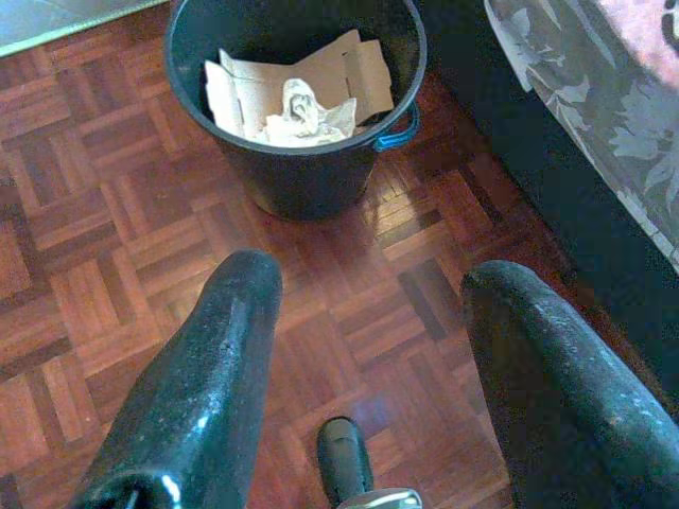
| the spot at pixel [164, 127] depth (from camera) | 0.805 m. |
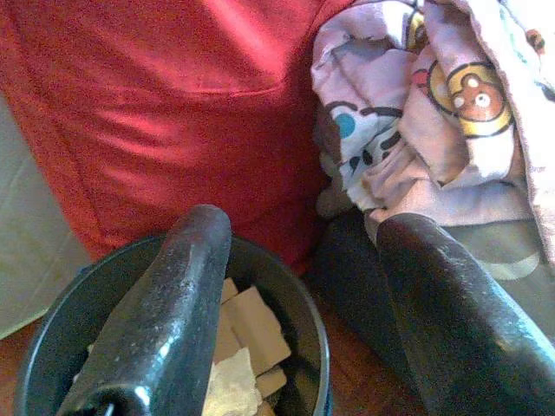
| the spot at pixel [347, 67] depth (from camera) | 0.388 m. |
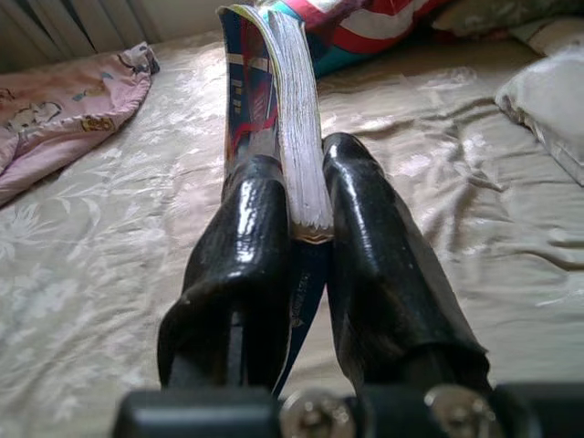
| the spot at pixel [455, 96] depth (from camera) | 0.782 m. |
